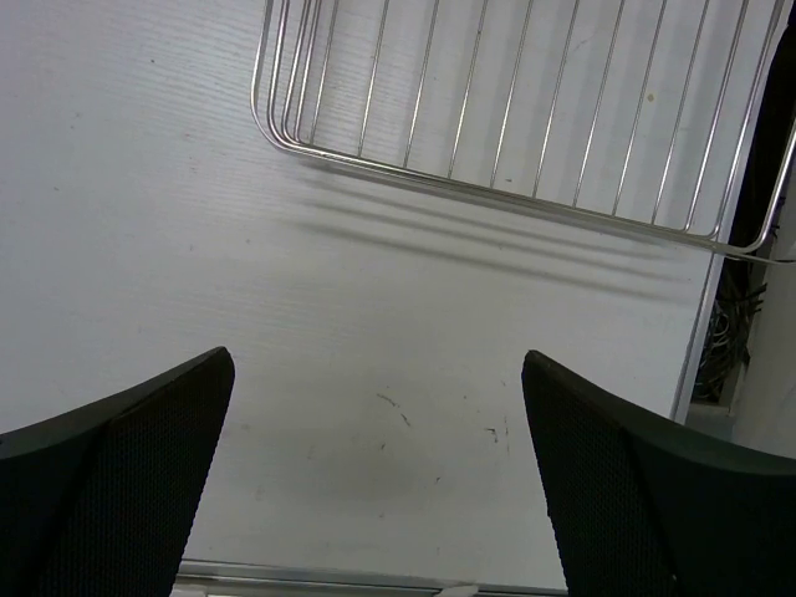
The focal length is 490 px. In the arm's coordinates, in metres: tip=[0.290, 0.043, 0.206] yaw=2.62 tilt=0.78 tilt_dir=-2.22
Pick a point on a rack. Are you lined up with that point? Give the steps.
Rack: at (454, 105)
Where the gripper would land, going straight down: (355, 296)
Offset right in the picture: about 0.067 m
Offset up in the picture: about 0.132 m
Picture right, in the arm's axes = (cos(yaw), sin(yaw)) = (cos(2.62), sin(2.62)) = (-0.867, 0.498)
Picture up, in the arm's axes = (-sin(yaw), cos(yaw)) = (-0.498, -0.867)
Move = offset right * picture right + offset up * picture up = 0.067 * (-0.867, 0.498) + 0.132 * (-0.498, -0.867) = (-0.124, -0.081) m
New position = tip + move = (0.290, 0.043) + (-0.124, -0.081) = (0.166, -0.038) m
Length of the move = sqrt((-0.124)^2 + (-0.081)^2) = 0.148 m
Lined up (within 0.02 m)? 0.148 >= 0.02, so no
